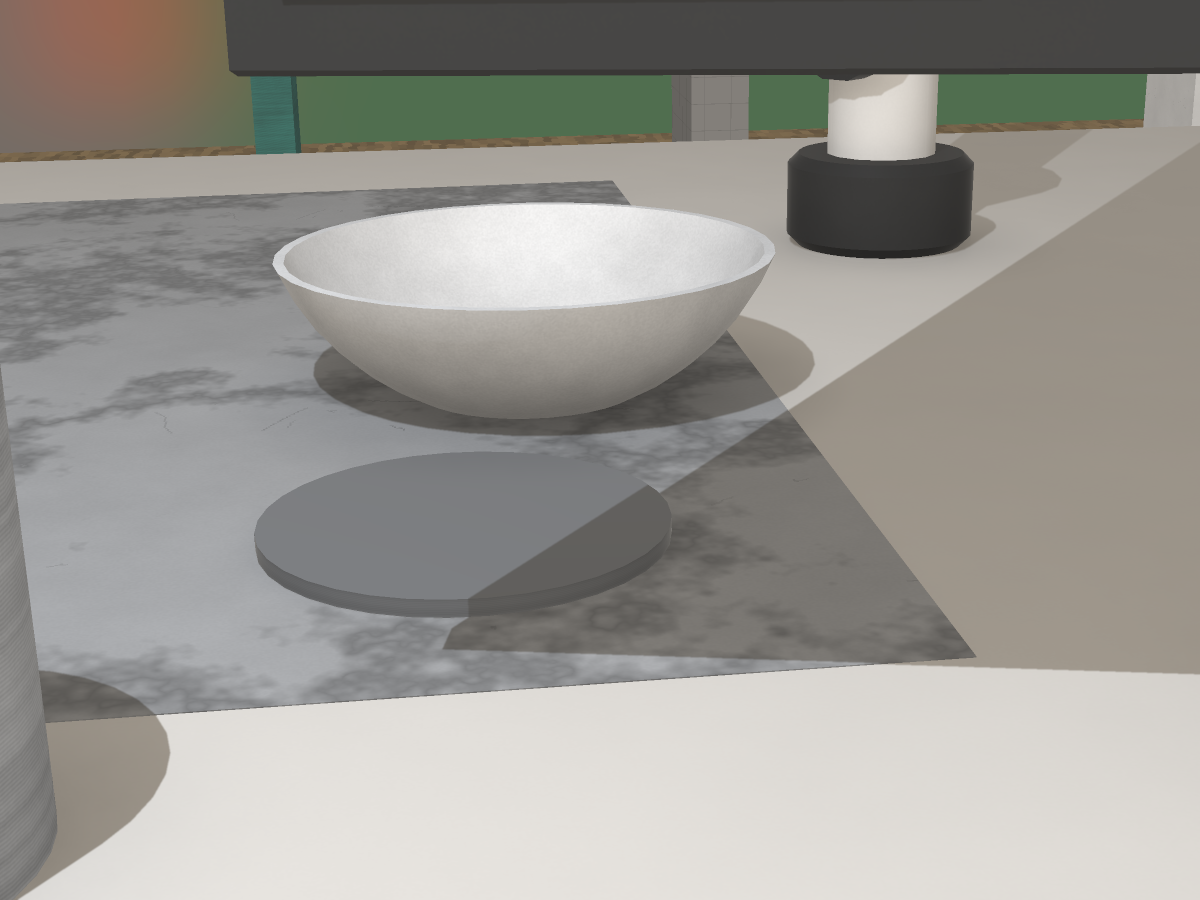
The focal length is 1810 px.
Prompt: I'd like to know the distance between the spot at <357, 343> and the coaster @ <463, 534>. In mm, please. Return JSON.
Response: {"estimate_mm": 93}

Prompt: Depth of the coaster @ <463, 534> from the viewer? In mm, please. Return JSON.
Response: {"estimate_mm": 402}

Prompt: What distance is the spot at <357, 343> from the camera at? In mm, please. Return JSON.
Response: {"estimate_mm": 475}

